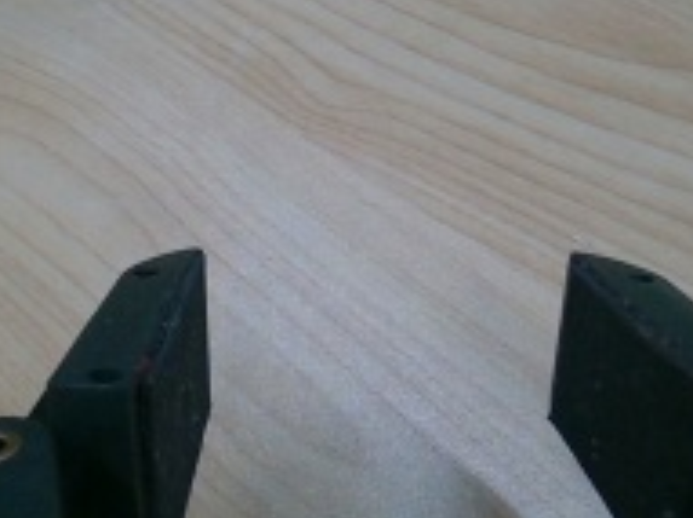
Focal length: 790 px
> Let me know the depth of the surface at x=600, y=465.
0.091m
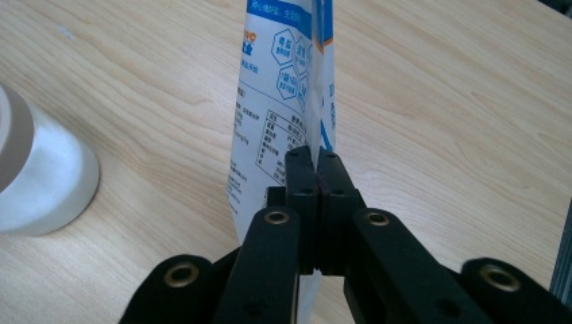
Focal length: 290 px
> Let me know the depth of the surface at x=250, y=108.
0.141m
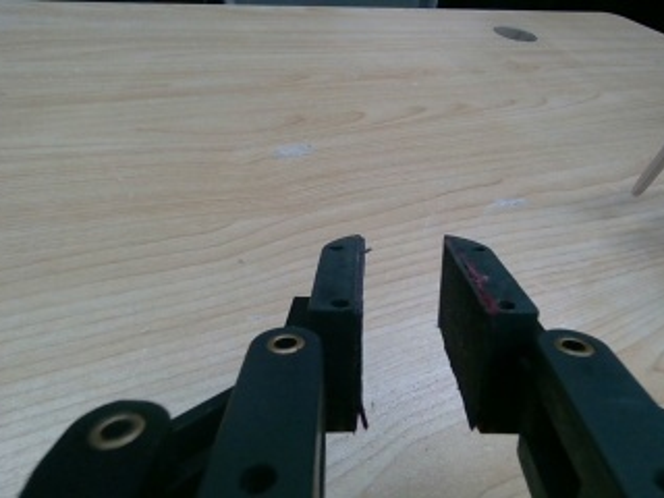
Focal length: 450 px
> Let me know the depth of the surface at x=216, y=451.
0.051m
